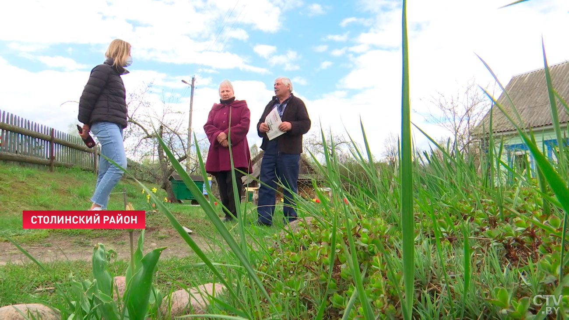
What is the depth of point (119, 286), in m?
1.465
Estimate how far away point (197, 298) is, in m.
1.298
